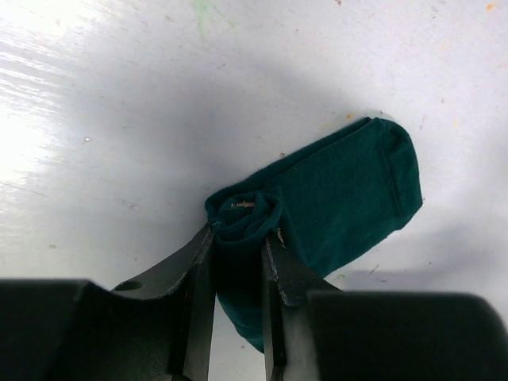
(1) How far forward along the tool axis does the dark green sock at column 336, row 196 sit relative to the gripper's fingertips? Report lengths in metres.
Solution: 0.028
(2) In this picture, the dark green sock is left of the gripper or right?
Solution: right
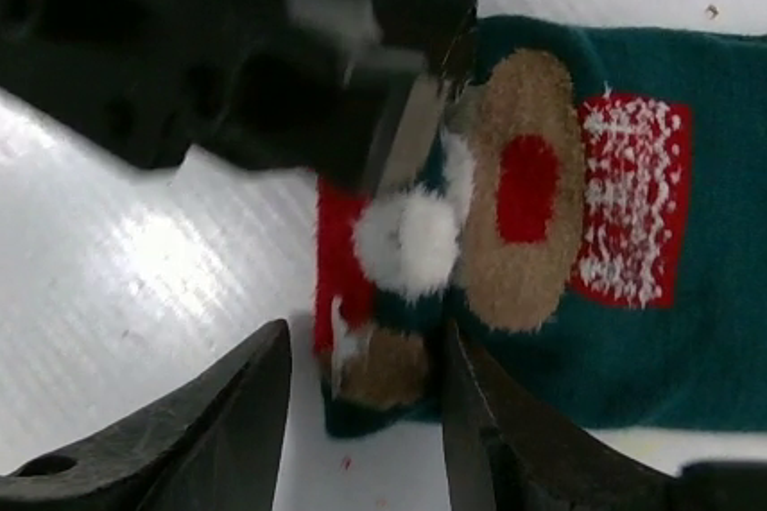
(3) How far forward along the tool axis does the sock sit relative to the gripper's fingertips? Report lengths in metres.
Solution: 0.013
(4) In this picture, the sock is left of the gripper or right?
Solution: right
